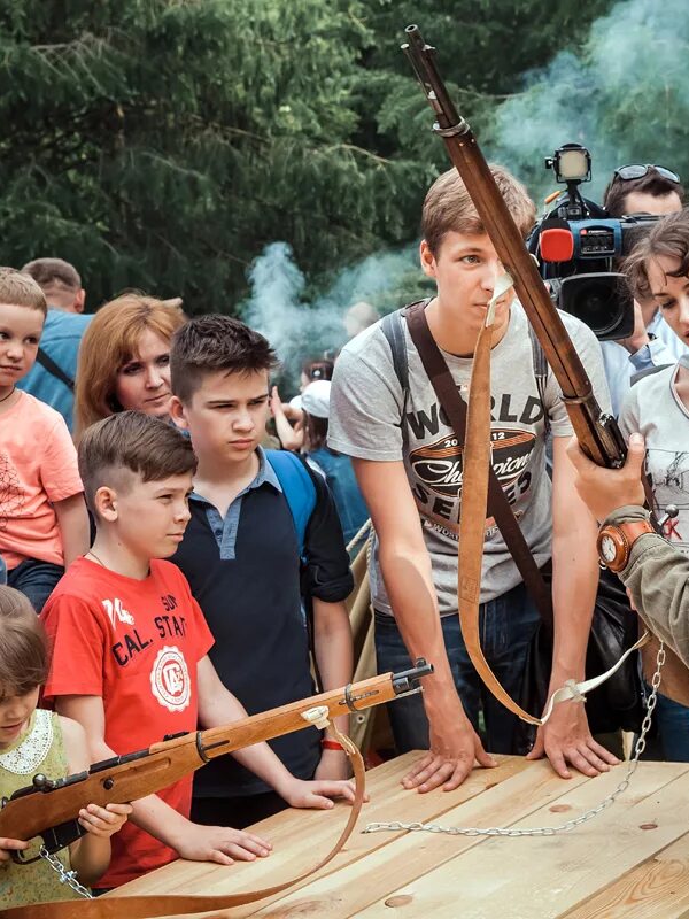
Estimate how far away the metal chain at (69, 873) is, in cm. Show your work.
Edges: (40, 846), (90, 899)
Actual size ≈ 14.4 cm
Size in pixels = √((90 - 40)² + (899 - 846)²) = 73 px
Focal length ≈ 1420 px
Distance from the camera = focal length × actual size / size in pixels = 1420 × 14.4 / 73 = 280.1 cm
